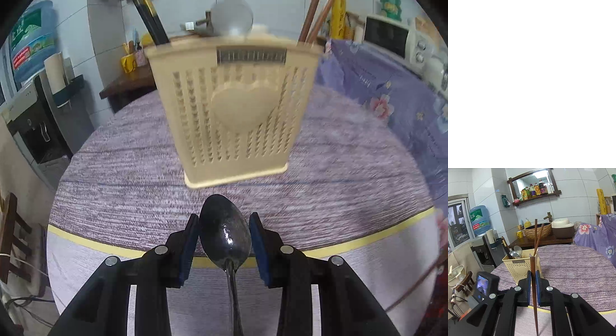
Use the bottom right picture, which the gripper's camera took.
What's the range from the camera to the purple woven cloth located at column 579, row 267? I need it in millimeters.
About 364 mm.
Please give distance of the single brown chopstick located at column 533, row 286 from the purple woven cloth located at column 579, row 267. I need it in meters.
About 0.344 m.
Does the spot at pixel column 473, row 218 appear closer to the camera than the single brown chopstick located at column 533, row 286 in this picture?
No.
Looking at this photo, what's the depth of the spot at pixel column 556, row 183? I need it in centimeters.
About 83.6 cm.
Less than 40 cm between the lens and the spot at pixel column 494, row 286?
Yes.
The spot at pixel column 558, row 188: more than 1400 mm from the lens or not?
No.
